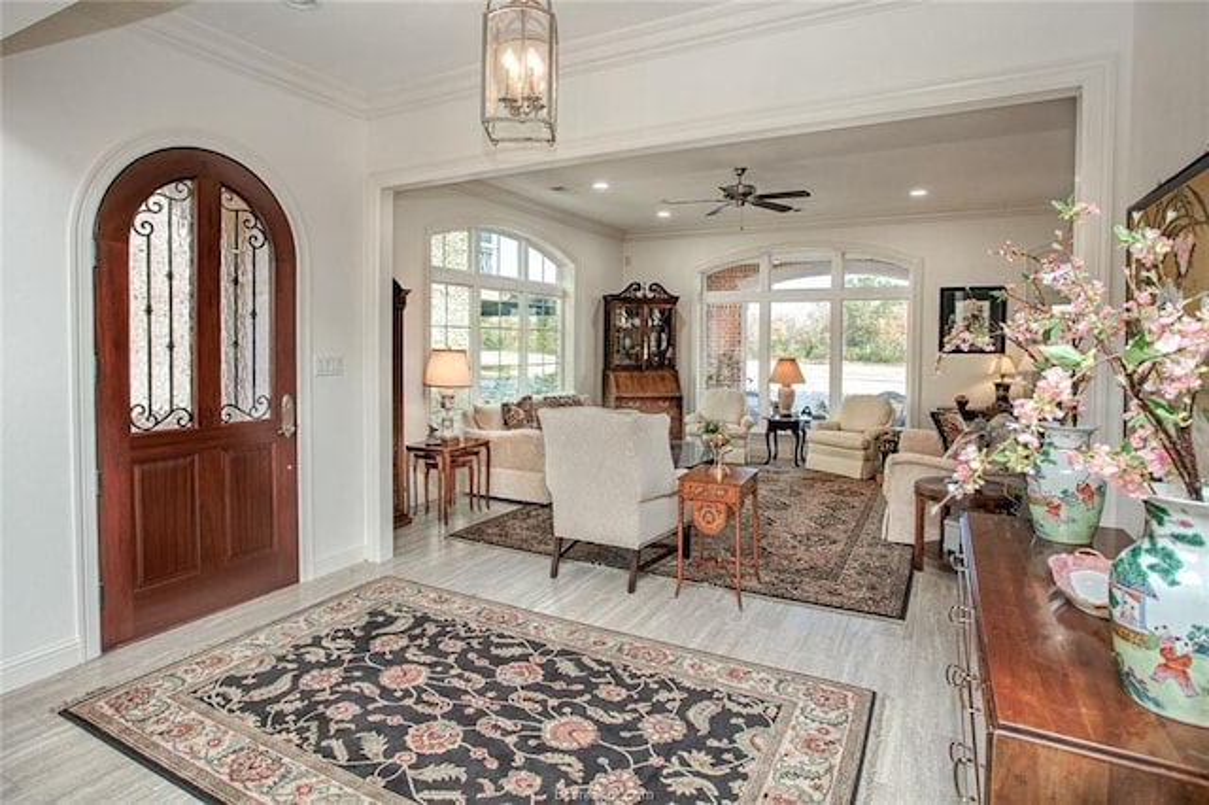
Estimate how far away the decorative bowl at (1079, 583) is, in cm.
155.8
